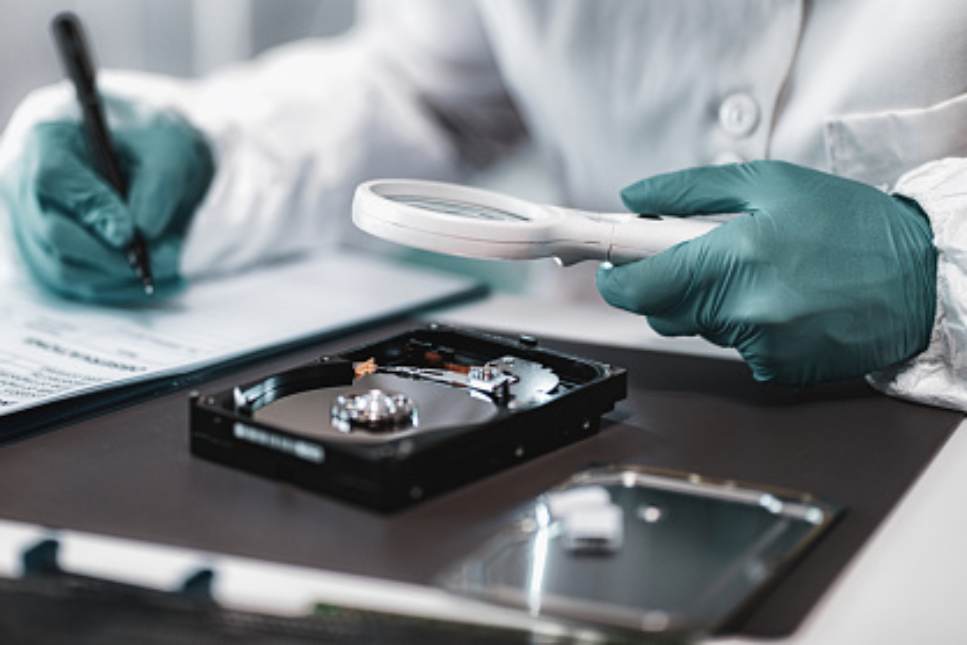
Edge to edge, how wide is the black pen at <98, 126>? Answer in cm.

The black pen at <98, 126>: about 1.2 centimetres.

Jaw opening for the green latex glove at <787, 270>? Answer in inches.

Close to 3.4 inches.

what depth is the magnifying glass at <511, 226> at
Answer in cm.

I'd say 75.1 centimetres.

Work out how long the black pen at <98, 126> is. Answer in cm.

I'd guess 14.6 centimetres.

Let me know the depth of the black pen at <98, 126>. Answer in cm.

Somewhere near 96.9 centimetres.

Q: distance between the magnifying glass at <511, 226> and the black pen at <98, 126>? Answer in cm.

approx 29.3 centimetres

